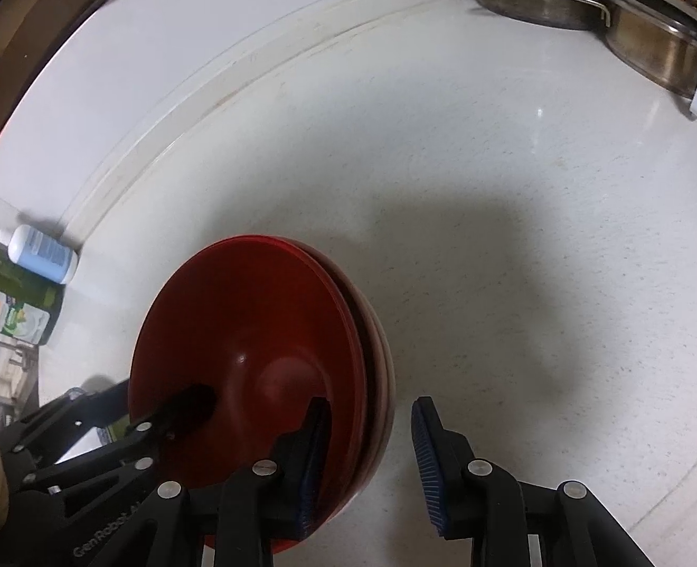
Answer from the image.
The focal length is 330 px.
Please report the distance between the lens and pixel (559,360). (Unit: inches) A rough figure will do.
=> 5 inches
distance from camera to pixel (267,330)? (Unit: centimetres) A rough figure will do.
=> 16 centimetres
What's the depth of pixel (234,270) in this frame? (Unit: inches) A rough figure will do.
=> 6 inches
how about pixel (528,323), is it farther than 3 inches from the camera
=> yep
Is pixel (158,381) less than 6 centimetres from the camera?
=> nope
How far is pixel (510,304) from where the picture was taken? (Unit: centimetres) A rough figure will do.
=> 15 centimetres
